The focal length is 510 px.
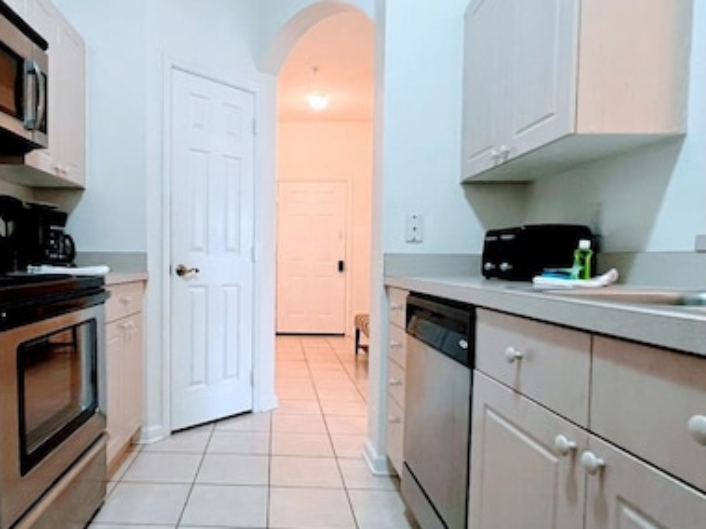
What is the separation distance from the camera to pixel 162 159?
105 inches

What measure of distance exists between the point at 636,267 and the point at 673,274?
0.16 metres

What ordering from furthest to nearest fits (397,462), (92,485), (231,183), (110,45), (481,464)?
(231,183)
(110,45)
(397,462)
(92,485)
(481,464)

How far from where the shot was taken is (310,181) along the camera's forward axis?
6.69 m

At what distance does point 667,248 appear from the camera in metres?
1.71

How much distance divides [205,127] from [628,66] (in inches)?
81.5

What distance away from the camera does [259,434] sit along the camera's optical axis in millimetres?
2816

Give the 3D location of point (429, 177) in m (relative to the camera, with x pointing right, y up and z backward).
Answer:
(0.33, 0.40, -2.53)

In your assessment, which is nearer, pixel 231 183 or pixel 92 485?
pixel 92 485

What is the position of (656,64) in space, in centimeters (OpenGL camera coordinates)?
(83, 56, -167)

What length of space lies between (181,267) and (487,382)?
1929 millimetres

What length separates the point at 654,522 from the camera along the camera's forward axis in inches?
30.3

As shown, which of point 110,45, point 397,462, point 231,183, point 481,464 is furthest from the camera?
point 231,183

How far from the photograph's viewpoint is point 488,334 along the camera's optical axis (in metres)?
1.34

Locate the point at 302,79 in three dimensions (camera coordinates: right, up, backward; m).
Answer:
(-0.53, 1.80, -5.07)

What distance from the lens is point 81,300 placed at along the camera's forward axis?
1.62 m

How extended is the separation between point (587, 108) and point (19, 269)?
6.94 feet

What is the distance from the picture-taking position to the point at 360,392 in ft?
12.9

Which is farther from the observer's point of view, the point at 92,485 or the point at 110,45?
the point at 110,45

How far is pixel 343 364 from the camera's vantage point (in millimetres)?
4964

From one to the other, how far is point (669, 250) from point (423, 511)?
3.55 ft

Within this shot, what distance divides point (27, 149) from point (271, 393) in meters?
2.12
